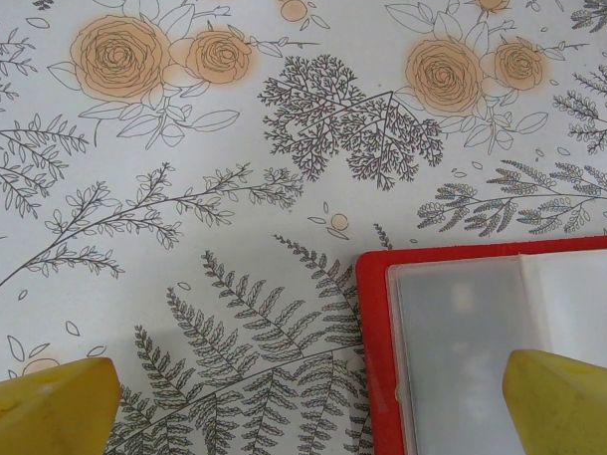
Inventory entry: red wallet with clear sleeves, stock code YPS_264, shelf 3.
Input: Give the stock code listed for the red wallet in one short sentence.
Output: The stock code for the red wallet is YPS_264.
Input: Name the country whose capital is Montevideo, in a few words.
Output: Uruguay
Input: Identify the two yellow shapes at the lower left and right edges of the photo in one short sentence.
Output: They are the fingers of the gripper.
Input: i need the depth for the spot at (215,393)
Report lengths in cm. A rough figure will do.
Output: Roughly 15 cm.
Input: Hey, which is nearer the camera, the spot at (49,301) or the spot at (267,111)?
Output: The spot at (49,301).
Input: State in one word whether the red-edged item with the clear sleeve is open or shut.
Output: Open
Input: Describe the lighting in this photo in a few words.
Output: Soft, slightly dim lighting
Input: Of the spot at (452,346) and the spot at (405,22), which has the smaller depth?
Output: The spot at (452,346).
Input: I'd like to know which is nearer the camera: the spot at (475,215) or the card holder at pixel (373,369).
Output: The card holder at pixel (373,369).
